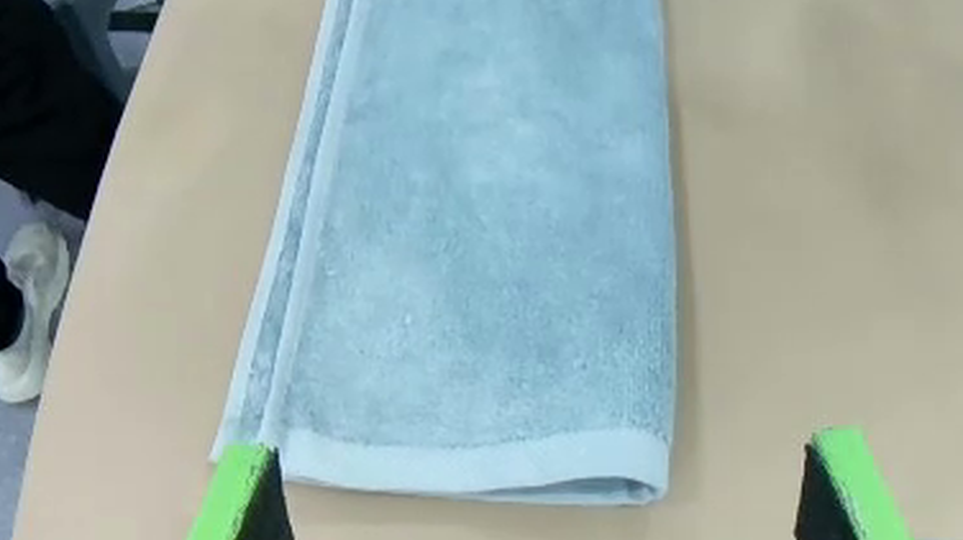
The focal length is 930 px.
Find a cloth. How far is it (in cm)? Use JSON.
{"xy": [462, 328], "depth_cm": 37.2}
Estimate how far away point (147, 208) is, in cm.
40.8
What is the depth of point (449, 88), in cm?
44.3
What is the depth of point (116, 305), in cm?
37.9
